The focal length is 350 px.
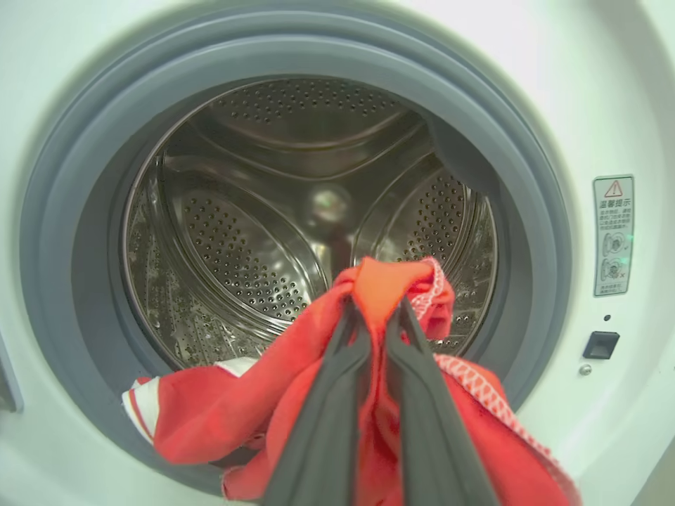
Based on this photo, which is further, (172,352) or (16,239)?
(172,352)

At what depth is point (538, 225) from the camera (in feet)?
0.62

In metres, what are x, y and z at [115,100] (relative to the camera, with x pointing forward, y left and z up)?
(0.163, 0.100, 0.069)

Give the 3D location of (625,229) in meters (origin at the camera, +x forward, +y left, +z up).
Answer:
(0.192, -0.177, 0.014)

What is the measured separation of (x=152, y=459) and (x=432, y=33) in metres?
0.32

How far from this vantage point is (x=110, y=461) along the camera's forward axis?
0.25 metres

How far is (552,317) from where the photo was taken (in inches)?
8.46

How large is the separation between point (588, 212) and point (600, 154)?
0.03m

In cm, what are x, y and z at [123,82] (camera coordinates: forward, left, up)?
(16.0, 9.6, 7.7)

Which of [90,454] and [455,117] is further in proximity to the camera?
[90,454]

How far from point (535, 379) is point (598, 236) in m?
0.11

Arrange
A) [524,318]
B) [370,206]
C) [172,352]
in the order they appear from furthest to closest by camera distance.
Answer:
1. [370,206]
2. [172,352]
3. [524,318]

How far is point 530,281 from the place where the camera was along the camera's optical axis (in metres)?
0.21

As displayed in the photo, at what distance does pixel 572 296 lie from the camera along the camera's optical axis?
0.700ft

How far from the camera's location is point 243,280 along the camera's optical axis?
0.56 metres

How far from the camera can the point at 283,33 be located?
0.15 m

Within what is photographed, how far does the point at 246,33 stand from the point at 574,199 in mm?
194

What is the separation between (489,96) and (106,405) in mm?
289

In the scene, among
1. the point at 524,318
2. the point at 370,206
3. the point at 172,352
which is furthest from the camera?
the point at 370,206

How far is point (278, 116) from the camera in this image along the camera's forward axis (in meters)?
0.44

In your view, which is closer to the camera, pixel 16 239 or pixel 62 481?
pixel 16 239

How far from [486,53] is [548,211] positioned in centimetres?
9.4

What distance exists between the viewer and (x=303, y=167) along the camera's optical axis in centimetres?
49.2
